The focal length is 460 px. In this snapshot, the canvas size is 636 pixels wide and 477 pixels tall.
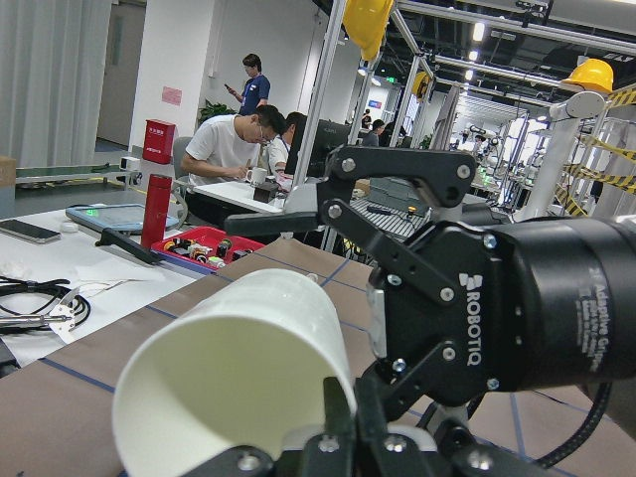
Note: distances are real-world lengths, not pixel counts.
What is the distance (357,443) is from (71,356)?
0.690 m

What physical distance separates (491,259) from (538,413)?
81.5cm

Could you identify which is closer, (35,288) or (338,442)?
(338,442)

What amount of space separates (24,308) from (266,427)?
907mm

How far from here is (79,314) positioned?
0.935m

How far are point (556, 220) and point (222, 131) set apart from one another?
2.385m

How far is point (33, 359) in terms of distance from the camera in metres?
0.772

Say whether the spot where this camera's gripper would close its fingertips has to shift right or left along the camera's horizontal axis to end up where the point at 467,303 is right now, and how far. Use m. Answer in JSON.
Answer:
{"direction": "right", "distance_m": 0.050}

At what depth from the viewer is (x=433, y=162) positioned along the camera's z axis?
0.627 ft

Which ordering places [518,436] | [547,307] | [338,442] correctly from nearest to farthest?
[338,442] < [547,307] < [518,436]

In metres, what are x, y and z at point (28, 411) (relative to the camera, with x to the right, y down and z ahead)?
(-0.364, 0.216, 0.566)

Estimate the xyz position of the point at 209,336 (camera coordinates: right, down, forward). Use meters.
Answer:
(-0.046, 0.040, 0.188)

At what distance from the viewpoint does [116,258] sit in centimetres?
123.7

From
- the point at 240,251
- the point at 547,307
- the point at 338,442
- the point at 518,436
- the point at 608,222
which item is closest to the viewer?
the point at 338,442

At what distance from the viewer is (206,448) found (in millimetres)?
177

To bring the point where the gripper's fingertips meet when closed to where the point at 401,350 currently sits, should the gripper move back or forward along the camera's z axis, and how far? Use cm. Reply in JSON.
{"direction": "forward", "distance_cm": 3.6}

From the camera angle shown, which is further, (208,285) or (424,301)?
(208,285)

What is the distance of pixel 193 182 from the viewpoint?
2453mm

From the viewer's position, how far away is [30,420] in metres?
0.553

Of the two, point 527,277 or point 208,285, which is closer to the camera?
point 527,277

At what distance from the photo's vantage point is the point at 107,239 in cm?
129.3

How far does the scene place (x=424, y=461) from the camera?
10.8 cm

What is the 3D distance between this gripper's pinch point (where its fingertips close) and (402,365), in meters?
0.042

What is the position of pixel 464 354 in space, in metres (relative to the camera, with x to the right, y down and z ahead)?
(0.062, 0.050, 0.198)

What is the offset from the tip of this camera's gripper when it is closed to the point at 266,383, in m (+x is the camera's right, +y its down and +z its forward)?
(-0.035, 0.004, 0.036)

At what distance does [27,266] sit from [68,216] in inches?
14.72

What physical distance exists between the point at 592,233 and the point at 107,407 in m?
0.616
